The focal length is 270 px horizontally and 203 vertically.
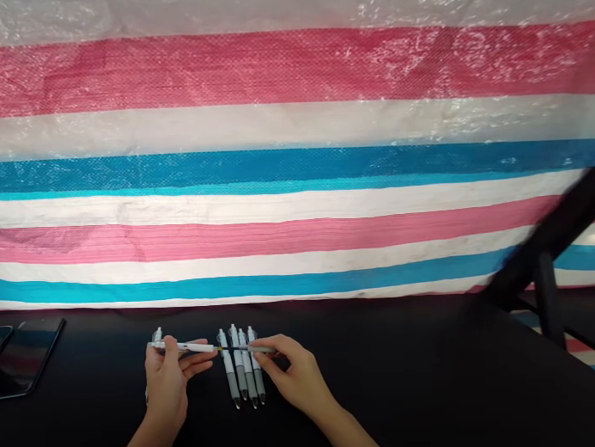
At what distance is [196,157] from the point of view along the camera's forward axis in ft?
0.926

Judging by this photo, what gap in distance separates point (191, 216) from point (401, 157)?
0.866 ft

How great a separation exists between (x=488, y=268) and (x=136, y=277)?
65.5cm

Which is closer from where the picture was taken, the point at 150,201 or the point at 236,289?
the point at 150,201

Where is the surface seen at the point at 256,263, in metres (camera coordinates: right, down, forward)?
(-0.060, 0.080, 0.406)

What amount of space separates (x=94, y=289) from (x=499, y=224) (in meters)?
0.678

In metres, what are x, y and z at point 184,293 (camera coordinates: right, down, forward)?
(-0.187, 0.157, 0.423)

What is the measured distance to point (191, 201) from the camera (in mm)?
324

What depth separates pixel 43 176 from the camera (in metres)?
0.244

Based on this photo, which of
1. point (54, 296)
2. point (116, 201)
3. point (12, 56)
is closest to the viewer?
point (12, 56)

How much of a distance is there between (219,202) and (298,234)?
0.134 m

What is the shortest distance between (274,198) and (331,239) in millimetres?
135

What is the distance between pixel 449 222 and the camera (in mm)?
496

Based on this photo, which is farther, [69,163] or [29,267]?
[29,267]

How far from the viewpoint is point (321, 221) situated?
0.405m

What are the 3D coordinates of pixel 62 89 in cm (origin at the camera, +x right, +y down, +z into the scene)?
(-22.2, -17.3, 21.3)

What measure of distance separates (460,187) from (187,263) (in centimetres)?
40.0

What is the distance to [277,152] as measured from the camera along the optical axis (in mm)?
312

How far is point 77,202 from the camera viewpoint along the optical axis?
0.295 meters

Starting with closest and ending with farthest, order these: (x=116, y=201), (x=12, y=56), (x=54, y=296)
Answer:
(x=12, y=56)
(x=116, y=201)
(x=54, y=296)

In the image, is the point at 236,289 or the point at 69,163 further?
the point at 236,289

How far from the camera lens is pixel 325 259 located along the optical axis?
448 millimetres

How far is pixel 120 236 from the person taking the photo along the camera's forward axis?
1.061 feet
